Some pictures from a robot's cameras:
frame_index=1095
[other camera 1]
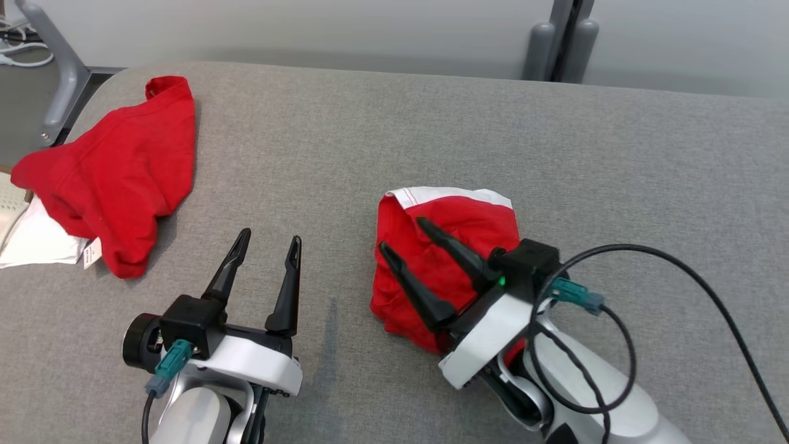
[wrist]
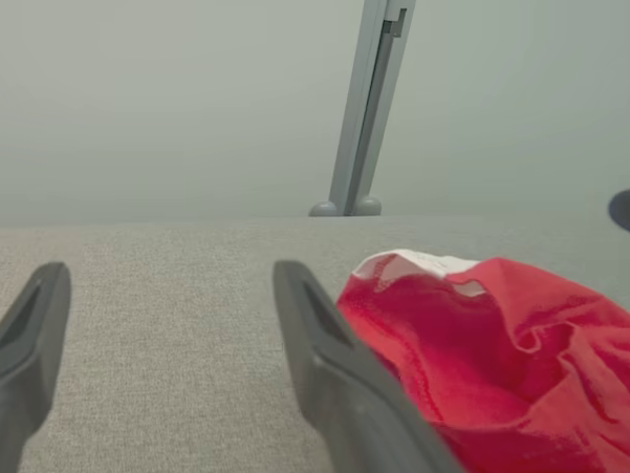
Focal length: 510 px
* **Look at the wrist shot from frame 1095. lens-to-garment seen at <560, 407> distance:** 0.177 metres
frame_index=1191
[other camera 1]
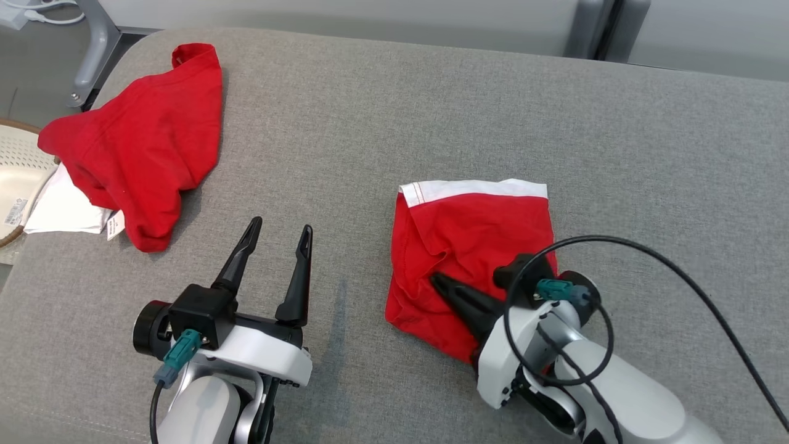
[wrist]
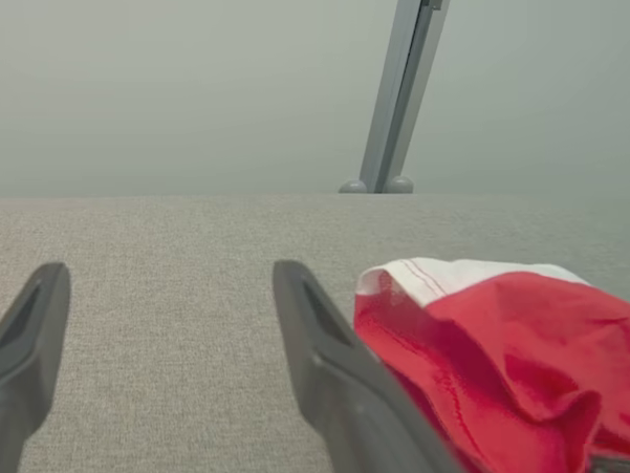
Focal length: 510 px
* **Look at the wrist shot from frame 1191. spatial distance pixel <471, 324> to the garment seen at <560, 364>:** 0.036 metres
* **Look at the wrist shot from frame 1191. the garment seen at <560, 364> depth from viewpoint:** 0.204 metres
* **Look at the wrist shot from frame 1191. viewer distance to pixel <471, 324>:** 0.196 metres
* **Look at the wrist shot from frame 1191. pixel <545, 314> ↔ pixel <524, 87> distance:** 0.646 metres
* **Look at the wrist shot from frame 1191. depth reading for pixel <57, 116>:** 0.616 metres
